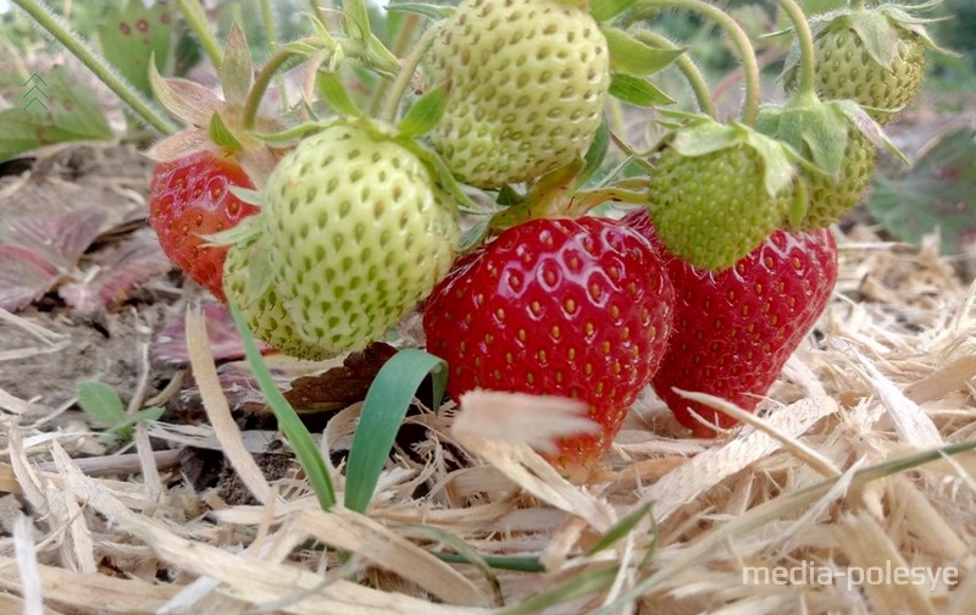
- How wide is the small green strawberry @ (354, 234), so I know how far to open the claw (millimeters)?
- Roughly 27 mm
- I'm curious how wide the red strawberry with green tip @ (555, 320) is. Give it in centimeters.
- Roughly 3.5 cm
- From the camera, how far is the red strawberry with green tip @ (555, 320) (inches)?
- Roughly 8.3 in
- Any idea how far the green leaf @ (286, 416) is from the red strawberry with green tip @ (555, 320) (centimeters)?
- Roughly 4.2 cm
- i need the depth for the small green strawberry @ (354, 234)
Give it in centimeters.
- Roughly 19.1 cm
